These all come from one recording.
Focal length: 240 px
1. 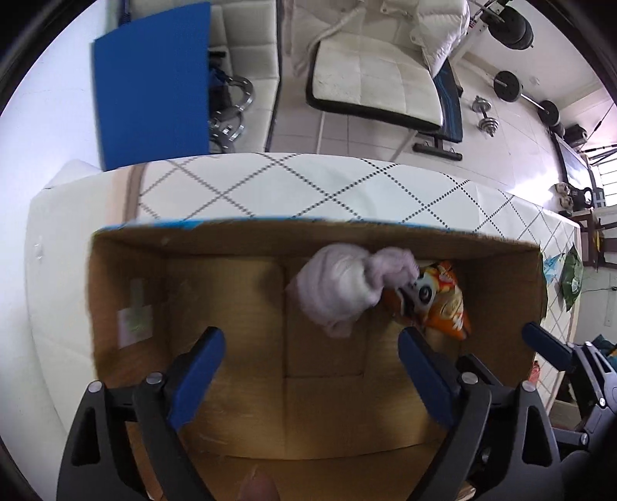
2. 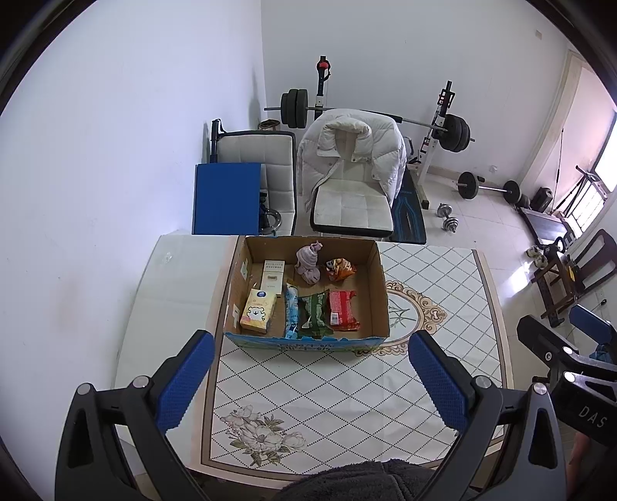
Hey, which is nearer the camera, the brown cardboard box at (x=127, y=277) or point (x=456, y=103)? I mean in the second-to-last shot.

the brown cardboard box at (x=127, y=277)

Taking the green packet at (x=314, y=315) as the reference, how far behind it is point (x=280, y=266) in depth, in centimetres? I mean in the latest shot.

approximately 12.1 cm

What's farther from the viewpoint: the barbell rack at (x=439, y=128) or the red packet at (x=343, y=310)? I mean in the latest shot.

the barbell rack

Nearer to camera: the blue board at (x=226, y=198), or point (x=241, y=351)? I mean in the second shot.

point (x=241, y=351)

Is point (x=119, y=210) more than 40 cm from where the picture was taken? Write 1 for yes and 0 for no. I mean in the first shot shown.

0

